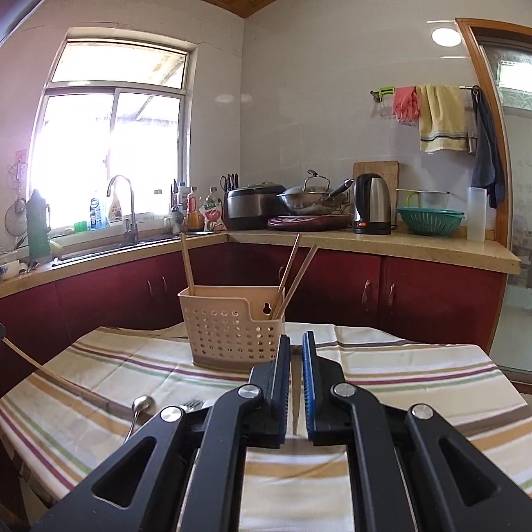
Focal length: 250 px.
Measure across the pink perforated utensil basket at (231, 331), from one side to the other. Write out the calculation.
Real span ≈ 15.1 cm
Edge pixels: (230, 368), (231, 286)
Apparent span = √((231 - 230)² + (368 - 286)²) = 82 px
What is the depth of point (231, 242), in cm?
110.9
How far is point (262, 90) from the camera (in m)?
1.459
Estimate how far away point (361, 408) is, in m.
0.069
